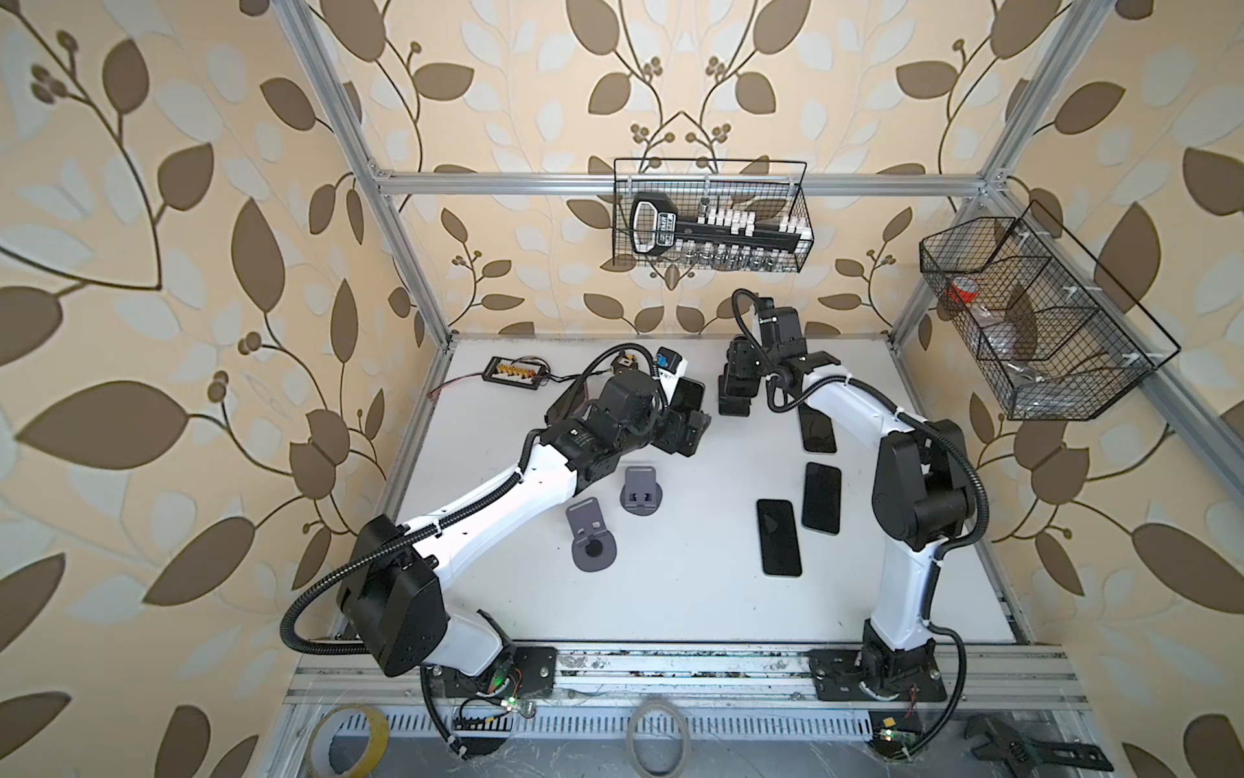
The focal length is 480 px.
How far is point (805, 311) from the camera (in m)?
1.20
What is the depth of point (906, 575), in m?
0.58
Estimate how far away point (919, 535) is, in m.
0.54
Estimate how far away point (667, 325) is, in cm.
124.7
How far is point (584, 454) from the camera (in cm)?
56.0
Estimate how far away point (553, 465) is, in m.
0.53
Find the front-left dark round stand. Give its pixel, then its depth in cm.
(593, 547), 87.6 cm
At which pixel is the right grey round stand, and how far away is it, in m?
(641, 495), 0.902 m
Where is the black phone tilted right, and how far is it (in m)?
(821, 495), 0.931 m
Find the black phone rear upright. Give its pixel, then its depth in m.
(729, 370), 0.921 m
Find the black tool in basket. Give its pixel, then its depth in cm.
(657, 226), 85.9 cm
